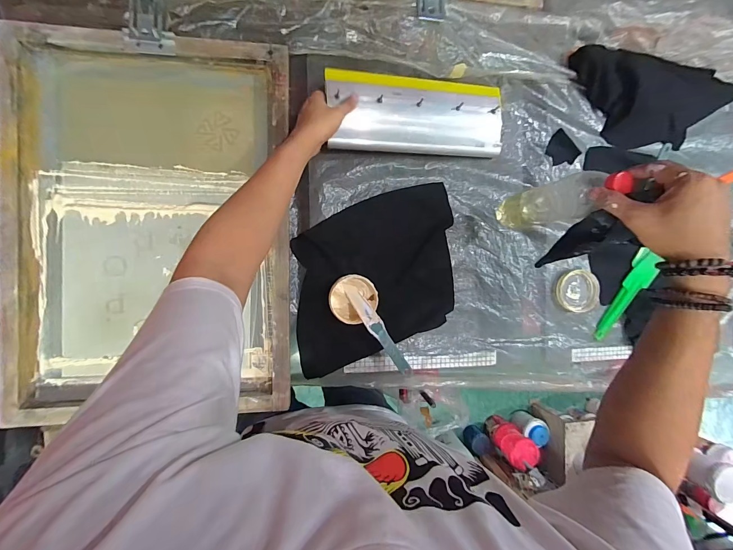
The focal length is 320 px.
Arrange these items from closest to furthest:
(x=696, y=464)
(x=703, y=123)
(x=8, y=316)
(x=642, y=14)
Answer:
1. (x=8, y=316)
2. (x=642, y=14)
3. (x=703, y=123)
4. (x=696, y=464)

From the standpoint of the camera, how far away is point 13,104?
53.3 cm

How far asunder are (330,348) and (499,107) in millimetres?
584

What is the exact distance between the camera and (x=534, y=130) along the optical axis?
2.251 ft

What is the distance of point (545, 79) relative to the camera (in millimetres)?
680

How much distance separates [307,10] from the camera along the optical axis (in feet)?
1.90

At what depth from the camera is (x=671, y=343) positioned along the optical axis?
35.1cm

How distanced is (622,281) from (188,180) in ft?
3.08

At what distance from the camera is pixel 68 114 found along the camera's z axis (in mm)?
574

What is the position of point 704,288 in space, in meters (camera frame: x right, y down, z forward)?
(0.340, 0.013, 0.326)

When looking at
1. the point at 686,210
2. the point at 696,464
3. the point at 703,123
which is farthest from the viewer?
the point at 696,464

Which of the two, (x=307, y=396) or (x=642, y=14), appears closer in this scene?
(x=642, y=14)

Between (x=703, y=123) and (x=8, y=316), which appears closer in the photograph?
(x=8, y=316)

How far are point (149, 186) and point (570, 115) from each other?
0.87 m

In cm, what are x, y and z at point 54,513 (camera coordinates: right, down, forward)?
(-15.5, 11.9, 16.1)

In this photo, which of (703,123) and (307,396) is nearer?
(703,123)

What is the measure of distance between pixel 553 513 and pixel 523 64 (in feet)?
2.47

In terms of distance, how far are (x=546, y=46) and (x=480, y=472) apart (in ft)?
2.57

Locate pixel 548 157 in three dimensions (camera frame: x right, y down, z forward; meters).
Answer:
(0.392, -0.252, 0.696)

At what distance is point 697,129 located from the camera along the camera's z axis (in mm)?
749

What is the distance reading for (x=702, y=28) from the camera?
0.67 m

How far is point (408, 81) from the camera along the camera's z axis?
23.13 inches

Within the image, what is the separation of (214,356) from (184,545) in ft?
0.44
